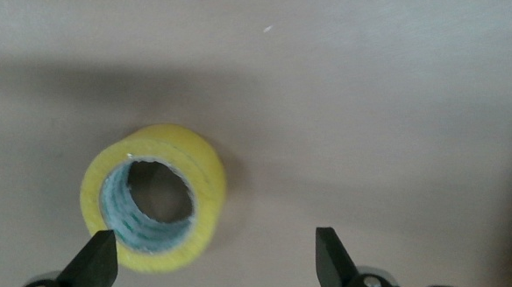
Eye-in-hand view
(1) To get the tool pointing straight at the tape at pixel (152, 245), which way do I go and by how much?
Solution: It needs 2.0 in left and 1.9 in down.
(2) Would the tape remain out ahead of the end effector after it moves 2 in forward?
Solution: Yes.
